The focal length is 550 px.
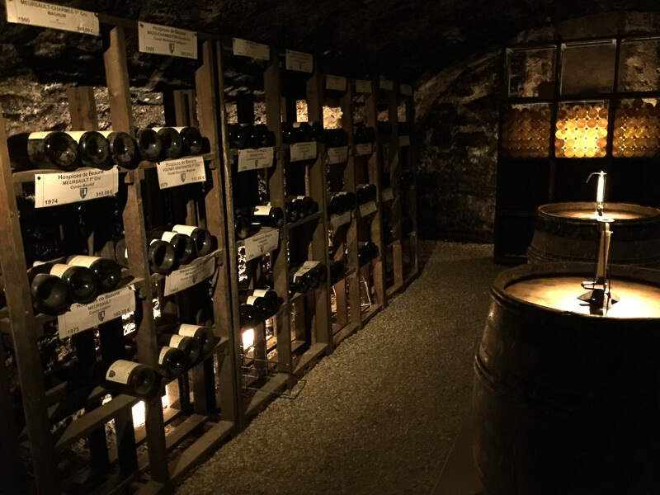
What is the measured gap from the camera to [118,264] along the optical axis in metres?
2.01

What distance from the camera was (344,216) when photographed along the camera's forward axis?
11.9 ft

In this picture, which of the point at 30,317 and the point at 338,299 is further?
the point at 338,299

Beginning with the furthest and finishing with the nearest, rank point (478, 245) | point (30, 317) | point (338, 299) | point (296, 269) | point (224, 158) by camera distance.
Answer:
point (478, 245)
point (338, 299)
point (296, 269)
point (224, 158)
point (30, 317)

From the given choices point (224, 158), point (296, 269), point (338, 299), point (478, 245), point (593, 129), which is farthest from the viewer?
point (478, 245)

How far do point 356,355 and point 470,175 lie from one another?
3370 mm

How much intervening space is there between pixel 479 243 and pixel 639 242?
12.8 feet

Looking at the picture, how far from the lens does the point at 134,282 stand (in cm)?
201

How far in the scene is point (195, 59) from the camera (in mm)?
2590

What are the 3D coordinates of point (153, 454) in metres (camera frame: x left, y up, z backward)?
(0.70, -0.83, -2.18)

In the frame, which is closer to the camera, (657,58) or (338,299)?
(338,299)

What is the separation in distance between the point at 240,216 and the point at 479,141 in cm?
402

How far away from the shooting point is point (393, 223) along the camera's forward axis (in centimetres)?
453

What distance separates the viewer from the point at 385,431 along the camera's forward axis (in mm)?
2607

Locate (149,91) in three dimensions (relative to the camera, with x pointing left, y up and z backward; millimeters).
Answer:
(901, 777, -2736)

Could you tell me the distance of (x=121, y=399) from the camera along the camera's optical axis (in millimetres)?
2037

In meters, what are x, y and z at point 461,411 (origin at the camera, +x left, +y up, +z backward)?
(-0.66, -0.82, -2.75)

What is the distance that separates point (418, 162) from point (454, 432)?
14.0 ft

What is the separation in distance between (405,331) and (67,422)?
2157 mm

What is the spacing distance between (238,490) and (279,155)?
1.61 m

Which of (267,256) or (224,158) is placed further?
(267,256)

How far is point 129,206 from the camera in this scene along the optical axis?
201cm

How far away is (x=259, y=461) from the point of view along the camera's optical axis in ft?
7.91
